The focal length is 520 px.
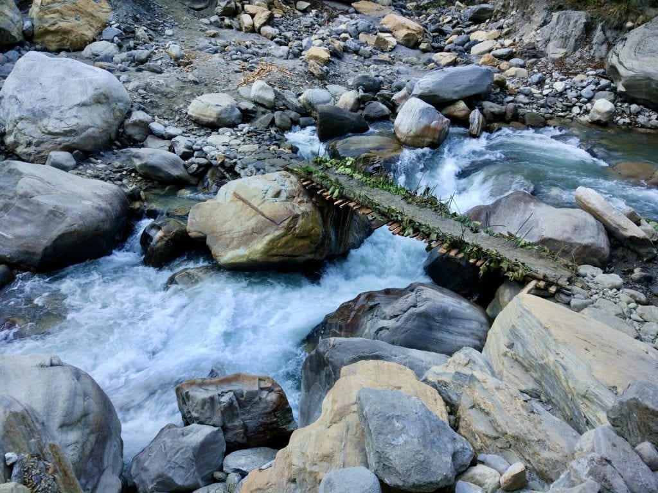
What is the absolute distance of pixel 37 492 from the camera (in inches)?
129

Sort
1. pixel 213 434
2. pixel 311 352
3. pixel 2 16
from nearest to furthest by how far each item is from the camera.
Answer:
pixel 213 434, pixel 311 352, pixel 2 16

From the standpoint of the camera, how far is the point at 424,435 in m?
3.37

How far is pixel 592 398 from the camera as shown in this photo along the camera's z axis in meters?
4.27

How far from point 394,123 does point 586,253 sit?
20.3 ft

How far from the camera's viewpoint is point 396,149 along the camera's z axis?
1141 centimetres

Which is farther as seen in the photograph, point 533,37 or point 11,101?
point 533,37

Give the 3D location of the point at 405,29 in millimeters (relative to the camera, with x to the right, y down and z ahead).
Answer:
(2571, -7345, 17516)

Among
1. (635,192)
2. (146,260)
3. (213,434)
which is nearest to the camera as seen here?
(213,434)

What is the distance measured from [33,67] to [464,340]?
9895mm

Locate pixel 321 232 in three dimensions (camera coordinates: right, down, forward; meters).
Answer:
(-0.12, -0.23, 8.49)

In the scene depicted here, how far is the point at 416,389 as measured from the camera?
4301mm

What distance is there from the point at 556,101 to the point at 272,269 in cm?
979

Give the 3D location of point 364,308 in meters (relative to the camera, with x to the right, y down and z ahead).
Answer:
(0.50, 0.87, 7.25)

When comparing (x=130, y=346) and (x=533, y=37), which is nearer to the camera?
(x=130, y=346)

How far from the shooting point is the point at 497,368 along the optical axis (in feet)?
17.3

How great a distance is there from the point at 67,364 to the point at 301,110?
875 centimetres

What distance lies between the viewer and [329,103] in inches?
505

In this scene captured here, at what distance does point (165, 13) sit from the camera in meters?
16.2

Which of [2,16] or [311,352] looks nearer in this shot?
[311,352]

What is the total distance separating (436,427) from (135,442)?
12.6 feet

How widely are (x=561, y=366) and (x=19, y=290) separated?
23.9ft

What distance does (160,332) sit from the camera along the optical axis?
24.0ft
